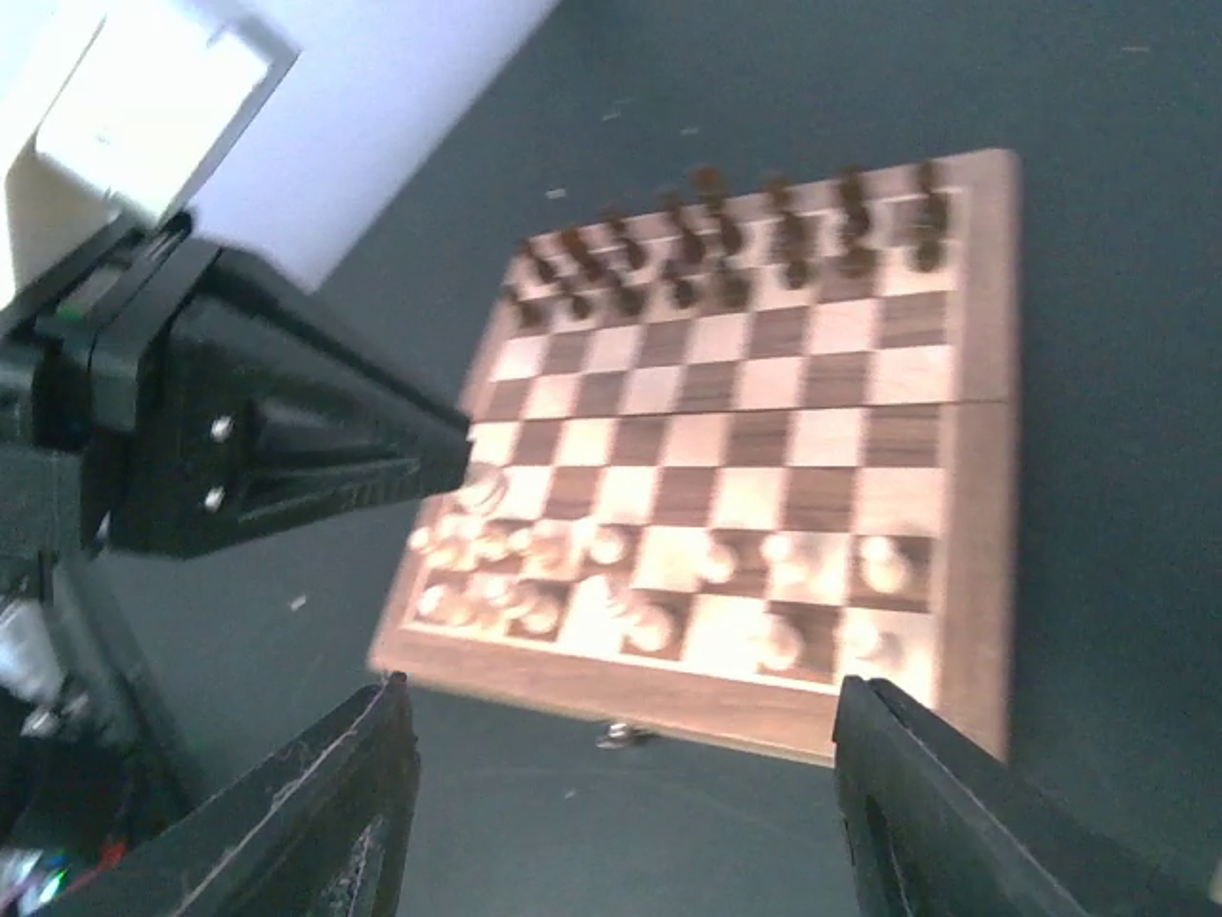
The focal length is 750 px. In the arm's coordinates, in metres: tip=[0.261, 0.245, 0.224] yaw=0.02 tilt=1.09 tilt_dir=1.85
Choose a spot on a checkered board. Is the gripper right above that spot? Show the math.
Checkered board: at (837, 411)
Where the gripper would land: (892, 863)
Gap right in the picture ≈ 0.013 m (as if seen from straight overhead; perspective puts the point's pixel left of the landing spot)
Gap up in the picture ≈ 0.171 m
Picture right, in the arm's axes = (cos(yaw), sin(yaw)) = (cos(0.02), sin(0.02)) = (1.000, 0.020)
Picture up, in the arm's axes = (-sin(yaw), cos(yaw)) = (-0.020, 1.000)
Move = gap right · picture right + gap up · picture up = 0.013 · (1.000, 0.020) + 0.171 · (-0.020, 1.000) = (0.010, 0.171) m
Goal = tip + move = (0.261, 0.245) + (0.010, 0.171) = (0.271, 0.416) m
Length of the move = √(0.010² + 0.171²) = 0.171 m
Lined up (within 0.02 m)? 0.171 ≥ 0.02, so no
